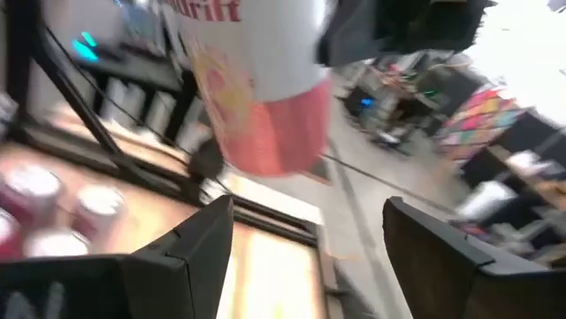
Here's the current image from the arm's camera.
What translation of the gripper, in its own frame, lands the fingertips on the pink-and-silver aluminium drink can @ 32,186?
left: 33.7 cm, down: 10.2 cm, forward: 23.0 cm
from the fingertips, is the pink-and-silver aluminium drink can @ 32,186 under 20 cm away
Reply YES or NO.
NO
